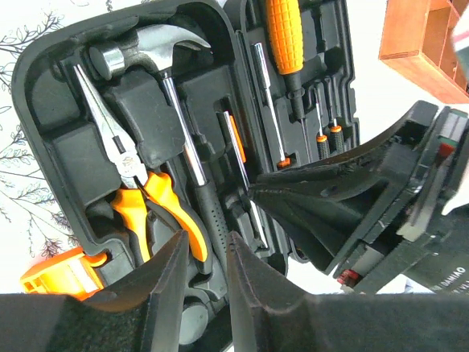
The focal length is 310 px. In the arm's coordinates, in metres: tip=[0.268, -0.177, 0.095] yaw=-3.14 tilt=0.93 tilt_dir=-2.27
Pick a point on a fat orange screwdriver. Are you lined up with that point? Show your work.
Fat orange screwdriver: at (284, 14)
Where the gripper would land if it went straight down: (148, 213)
Offset right in the image: about 0.115 m
Offset up in the image: about 0.134 m
Image right, in the arm's axes = (cos(yaw), sin(yaw)) = (cos(-3.14), sin(-3.14)) = (-1.000, -0.002)
Image up, in the arm's axes = (-sin(yaw), cos(yaw)) = (0.002, -1.000)
Move = offset right * image right + offset up * image up = 0.115 * (-1.000, -0.002) + 0.134 * (0.002, -1.000) = (-0.115, -0.134) m
Target = tip + move = (0.268, -0.177) + (-0.115, -0.134) = (0.153, -0.311) m
Distance to move = sqrt((-0.115)^2 + (-0.134)^2) = 0.177 m
Lined up (within 0.02 m)? 0.177 >= 0.02, so no
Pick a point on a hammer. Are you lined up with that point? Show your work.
Hammer: at (148, 47)
Where the gripper would land if it went straight down: (148, 213)
Offset right in the image: about 0.004 m
Offset up in the image: about 0.094 m
Image right, in the arm's axes = (cos(yaw), sin(yaw)) = (cos(-3.14), sin(-3.14)) = (-1.000, -0.002)
Image up, in the arm's axes = (-sin(yaw), cos(yaw)) = (0.002, -1.000)
Move = offset right * image right + offset up * image up = 0.004 * (-1.000, -0.002) + 0.094 * (0.002, -1.000) = (-0.004, -0.094) m
Target = tip + move = (0.268, -0.177) + (-0.004, -0.094) = (0.264, -0.271) m
Distance to move = sqrt((-0.004)^2 + (-0.094)^2) = 0.094 m
Lined up (within 0.02 m)? 0.094 >= 0.02, so no
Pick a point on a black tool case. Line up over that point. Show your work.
Black tool case: at (217, 80)
Where the gripper would land if it went straight down: (148, 213)
Offset right in the image: about 0.054 m
Offset up in the image: about 0.082 m
Image right, in the arm's axes = (cos(yaw), sin(yaw)) = (cos(-3.14), sin(-3.14)) = (-1.000, -0.002)
Image up, in the arm's axes = (-sin(yaw), cos(yaw)) = (0.002, -1.000)
Move = offset right * image right + offset up * image up = 0.054 * (-1.000, -0.002) + 0.082 * (0.002, -1.000) = (-0.054, -0.082) m
Target = tip + move = (0.268, -0.177) + (-0.054, -0.082) = (0.214, -0.259) m
Distance to move = sqrt((-0.054)^2 + (-0.082)^2) = 0.098 m
Lined up before the move (within 0.02 m)? 0.098 >= 0.02, so no
